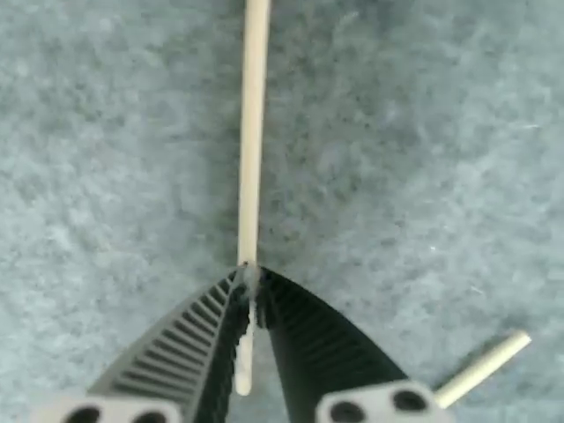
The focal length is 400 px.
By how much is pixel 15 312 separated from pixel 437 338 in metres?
0.14

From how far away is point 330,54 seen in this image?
0.11 meters

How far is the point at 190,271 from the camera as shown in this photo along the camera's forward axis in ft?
0.42

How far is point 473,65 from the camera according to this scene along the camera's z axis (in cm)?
10.8

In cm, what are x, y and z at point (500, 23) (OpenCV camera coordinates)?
(5.8, -5.0, 10.5)

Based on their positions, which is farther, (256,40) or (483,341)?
(483,341)

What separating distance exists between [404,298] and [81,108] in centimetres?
11.5

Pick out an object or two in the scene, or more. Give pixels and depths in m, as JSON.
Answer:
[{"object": "wooden chopstick", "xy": [253, 132], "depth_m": 0.112}]

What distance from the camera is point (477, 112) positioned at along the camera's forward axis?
11.3 cm

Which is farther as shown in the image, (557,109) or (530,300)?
(530,300)

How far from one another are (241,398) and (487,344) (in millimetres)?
90

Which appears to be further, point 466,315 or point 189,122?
point 466,315

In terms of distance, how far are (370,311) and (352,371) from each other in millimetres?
52

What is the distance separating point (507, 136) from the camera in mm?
115

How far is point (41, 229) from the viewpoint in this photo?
0.12 m

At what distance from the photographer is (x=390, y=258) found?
128 millimetres

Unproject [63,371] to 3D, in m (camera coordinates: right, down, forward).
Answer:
(-0.077, 0.056, 0.141)

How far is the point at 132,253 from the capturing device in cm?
12.6
